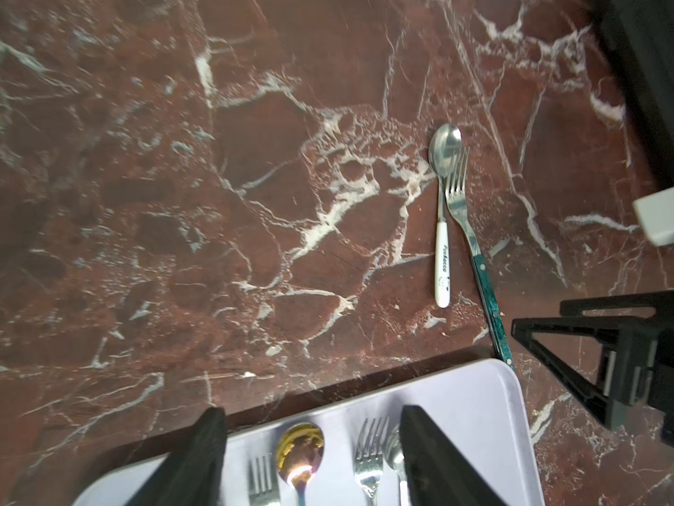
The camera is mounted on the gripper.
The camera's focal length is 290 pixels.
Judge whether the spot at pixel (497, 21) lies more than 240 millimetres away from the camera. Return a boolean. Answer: true
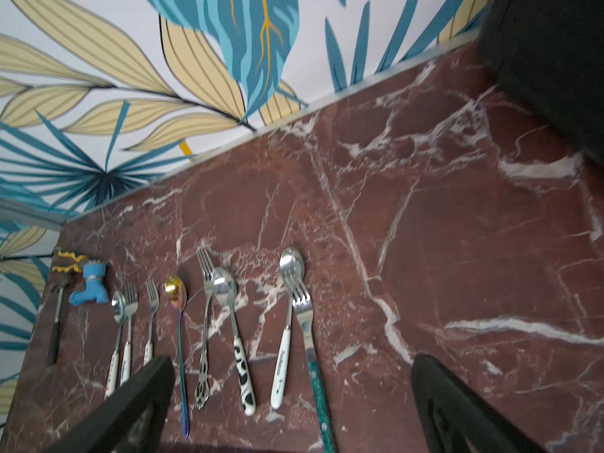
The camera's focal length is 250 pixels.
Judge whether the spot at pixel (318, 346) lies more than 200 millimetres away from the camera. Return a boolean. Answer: true
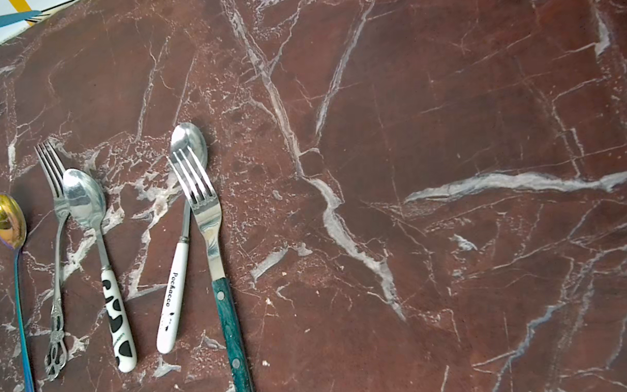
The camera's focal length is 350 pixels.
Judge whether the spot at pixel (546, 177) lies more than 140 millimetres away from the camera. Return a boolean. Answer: true
